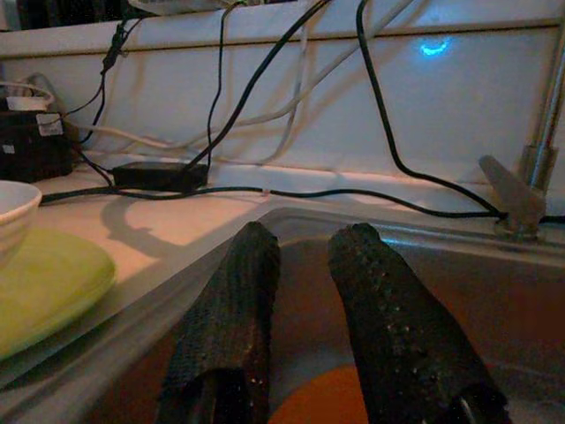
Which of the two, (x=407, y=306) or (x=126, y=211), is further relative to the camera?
(x=126, y=211)

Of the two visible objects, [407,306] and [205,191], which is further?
[205,191]

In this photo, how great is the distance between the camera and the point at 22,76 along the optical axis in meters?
0.641

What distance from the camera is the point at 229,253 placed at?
90 millimetres

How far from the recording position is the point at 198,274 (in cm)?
28.2

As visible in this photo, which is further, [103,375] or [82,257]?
[82,257]

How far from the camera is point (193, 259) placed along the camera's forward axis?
1.007 feet

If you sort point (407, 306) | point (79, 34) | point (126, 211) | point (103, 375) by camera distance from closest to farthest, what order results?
point (407, 306) < point (103, 375) < point (126, 211) < point (79, 34)

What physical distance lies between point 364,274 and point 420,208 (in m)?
0.354

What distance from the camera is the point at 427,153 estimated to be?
40.1 cm

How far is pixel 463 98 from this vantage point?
0.372m

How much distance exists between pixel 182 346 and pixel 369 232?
5.5 cm

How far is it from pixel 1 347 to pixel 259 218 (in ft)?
0.828

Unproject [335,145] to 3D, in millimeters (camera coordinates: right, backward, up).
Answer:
(67, -442, 79)

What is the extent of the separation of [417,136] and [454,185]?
69mm

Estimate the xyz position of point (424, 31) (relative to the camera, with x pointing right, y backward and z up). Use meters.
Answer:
(0.148, -0.367, 0.185)

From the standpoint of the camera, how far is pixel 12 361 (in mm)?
189

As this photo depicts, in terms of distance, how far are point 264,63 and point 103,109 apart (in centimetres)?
33.6

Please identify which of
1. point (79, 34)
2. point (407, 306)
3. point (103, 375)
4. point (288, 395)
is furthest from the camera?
point (79, 34)

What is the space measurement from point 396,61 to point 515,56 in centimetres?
11.1

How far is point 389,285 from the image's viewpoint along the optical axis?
2.82 inches

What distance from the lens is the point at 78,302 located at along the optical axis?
22.4cm

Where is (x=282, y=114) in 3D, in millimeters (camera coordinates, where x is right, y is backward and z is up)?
(0, -434, 116)
